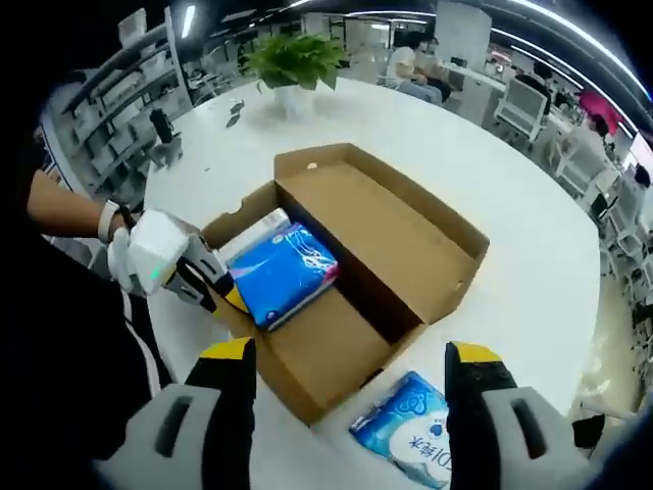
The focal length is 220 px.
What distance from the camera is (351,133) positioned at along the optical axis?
0.565m

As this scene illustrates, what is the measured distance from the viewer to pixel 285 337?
0.277m

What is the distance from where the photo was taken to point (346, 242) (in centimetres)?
24.7

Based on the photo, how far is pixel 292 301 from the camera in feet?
0.847

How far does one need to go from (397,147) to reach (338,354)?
0.508m

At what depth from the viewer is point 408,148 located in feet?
1.682

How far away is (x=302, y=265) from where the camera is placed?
0.884 ft

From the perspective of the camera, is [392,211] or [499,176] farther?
[499,176]

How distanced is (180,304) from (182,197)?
0.328 m

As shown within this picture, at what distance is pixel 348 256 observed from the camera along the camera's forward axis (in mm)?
249

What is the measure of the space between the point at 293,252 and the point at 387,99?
843 millimetres

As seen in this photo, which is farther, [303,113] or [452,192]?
[303,113]

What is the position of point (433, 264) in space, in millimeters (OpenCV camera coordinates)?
(114, 18, 249)

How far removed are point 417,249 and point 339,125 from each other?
1.733 feet

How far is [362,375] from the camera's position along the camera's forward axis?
24.6 centimetres

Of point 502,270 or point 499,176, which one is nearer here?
point 502,270

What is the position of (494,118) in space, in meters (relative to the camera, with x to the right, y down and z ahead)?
(1.594, -1.364, 1.495)

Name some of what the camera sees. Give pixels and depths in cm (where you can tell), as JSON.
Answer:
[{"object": "bright blue tissue pack", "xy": [281, 277], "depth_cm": 26.3}, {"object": "white pack", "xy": [254, 233], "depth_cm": 29.3}, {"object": "light-blue soft pack", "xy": [407, 440]}, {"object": "open cardboard shoe box", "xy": [399, 246], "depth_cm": 25.9}, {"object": "white round table", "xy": [530, 254]}, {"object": "dark sleeve", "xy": [62, 338]}]
